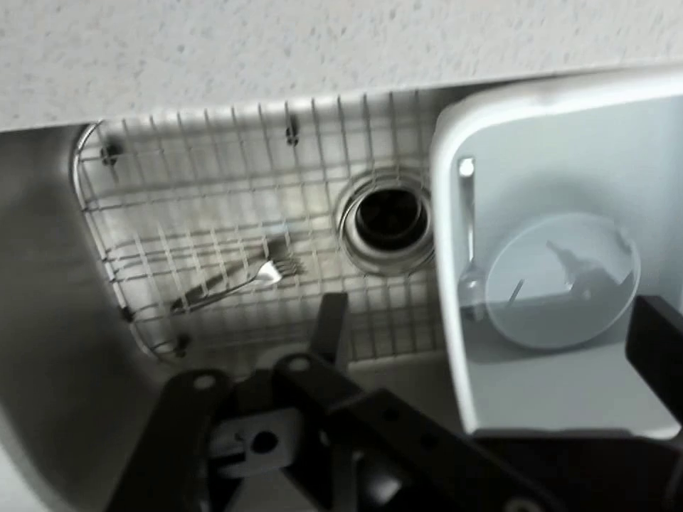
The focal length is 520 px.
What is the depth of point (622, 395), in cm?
58.4
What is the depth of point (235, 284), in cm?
64.3
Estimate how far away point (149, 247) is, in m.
0.608
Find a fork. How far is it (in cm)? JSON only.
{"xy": [280, 267], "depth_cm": 64.1}
